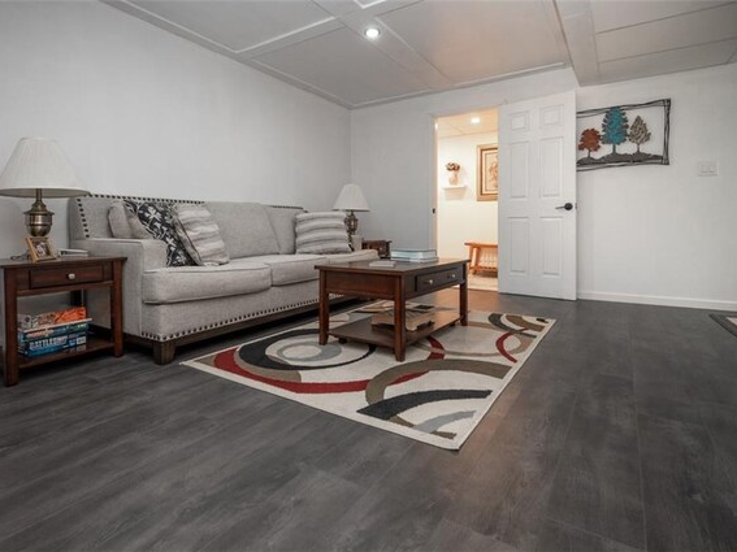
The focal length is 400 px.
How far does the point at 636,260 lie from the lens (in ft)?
12.7

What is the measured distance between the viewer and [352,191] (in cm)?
428

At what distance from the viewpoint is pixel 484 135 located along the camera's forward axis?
21.4 feet

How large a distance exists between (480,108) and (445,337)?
3032mm

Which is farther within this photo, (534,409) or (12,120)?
(12,120)

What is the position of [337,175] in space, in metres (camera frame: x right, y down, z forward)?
(-0.40, -1.28, 5.17)

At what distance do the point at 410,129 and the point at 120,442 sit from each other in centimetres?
452

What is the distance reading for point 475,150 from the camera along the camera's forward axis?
6.63 m

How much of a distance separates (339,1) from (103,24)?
164 centimetres

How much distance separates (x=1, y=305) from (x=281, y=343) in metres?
1.33

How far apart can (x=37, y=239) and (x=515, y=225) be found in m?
3.97

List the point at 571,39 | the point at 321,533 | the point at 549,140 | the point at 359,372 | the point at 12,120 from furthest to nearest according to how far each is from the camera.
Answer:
the point at 549,140 → the point at 571,39 → the point at 12,120 → the point at 359,372 → the point at 321,533

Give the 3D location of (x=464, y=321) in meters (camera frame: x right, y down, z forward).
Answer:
(0.68, 0.32, 2.87)

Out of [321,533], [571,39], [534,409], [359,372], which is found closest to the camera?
[321,533]

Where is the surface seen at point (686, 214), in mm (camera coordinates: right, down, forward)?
(2858, -548, 3647)

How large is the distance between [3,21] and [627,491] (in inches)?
145

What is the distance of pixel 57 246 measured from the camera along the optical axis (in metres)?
2.60

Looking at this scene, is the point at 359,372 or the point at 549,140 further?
the point at 549,140

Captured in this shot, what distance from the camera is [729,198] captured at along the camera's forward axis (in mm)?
3484

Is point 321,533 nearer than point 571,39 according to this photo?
Yes

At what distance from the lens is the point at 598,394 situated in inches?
67.0

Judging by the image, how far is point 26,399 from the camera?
1.69 metres

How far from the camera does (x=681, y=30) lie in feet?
9.60
